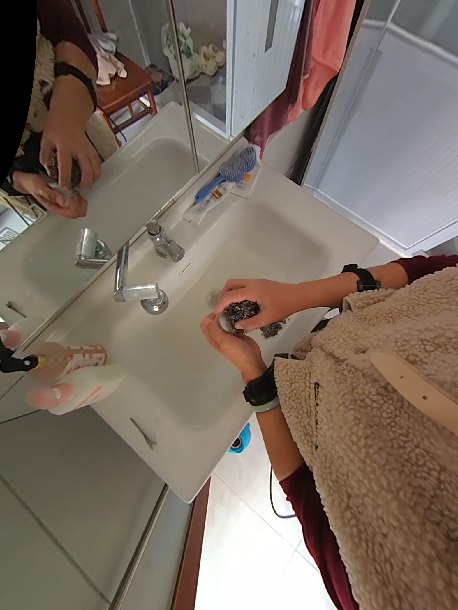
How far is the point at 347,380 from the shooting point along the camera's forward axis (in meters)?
0.232

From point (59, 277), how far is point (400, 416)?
0.742 metres

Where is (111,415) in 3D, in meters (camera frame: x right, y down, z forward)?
(-0.265, 0.250, 0.454)

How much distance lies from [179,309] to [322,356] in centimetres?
48.1

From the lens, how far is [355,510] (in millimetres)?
164

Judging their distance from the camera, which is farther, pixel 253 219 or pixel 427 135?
pixel 427 135

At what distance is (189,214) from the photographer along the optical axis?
57.6 centimetres

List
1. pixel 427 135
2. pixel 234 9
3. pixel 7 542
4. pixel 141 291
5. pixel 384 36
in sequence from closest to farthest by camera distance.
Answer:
pixel 141 291, pixel 7 542, pixel 384 36, pixel 427 135, pixel 234 9

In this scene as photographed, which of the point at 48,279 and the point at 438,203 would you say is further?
the point at 438,203

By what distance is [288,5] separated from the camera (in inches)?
37.61

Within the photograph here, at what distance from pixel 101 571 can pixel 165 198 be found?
102.3cm

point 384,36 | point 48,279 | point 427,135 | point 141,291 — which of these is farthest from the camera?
point 427,135

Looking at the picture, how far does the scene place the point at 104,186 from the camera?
62.1cm

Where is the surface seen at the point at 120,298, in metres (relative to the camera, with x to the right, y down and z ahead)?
(-0.184, -0.011, 0.340)

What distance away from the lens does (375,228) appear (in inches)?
60.17

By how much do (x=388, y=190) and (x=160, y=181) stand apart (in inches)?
57.83

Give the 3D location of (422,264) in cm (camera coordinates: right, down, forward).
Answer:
(29.8, -6.3, 31.0)

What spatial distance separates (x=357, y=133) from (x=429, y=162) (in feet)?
1.374

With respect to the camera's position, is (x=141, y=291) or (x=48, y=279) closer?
(x=141, y=291)

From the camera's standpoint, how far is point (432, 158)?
106.7 centimetres

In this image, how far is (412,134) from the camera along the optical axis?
103.7 centimetres

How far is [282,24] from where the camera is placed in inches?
40.97

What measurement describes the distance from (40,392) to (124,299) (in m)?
0.189
